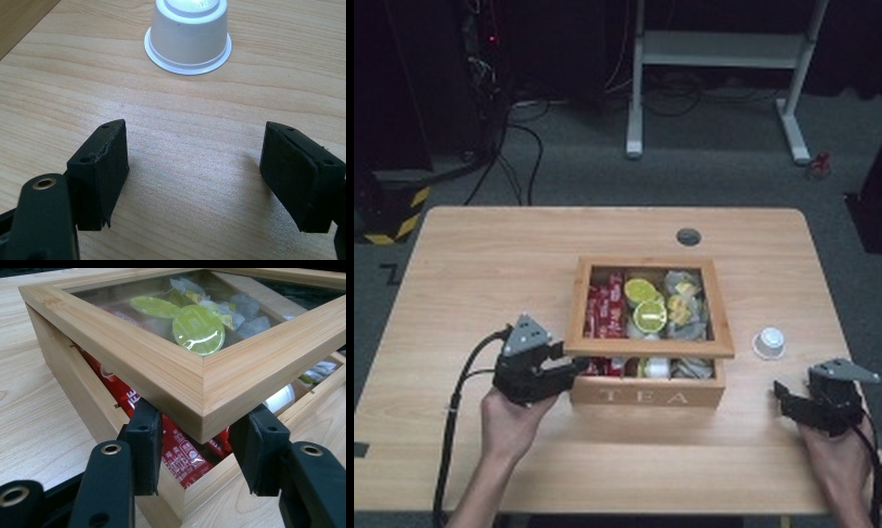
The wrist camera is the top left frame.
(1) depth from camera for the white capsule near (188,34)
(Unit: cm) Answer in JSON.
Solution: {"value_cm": 12}
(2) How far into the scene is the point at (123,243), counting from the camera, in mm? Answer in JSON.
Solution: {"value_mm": 92}
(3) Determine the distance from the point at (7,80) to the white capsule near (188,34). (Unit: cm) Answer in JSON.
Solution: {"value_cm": 10}
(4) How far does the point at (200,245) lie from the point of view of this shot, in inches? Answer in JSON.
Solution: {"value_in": 4}
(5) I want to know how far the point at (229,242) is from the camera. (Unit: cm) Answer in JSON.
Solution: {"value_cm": 9}
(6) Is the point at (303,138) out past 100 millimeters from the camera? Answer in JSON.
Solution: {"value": false}
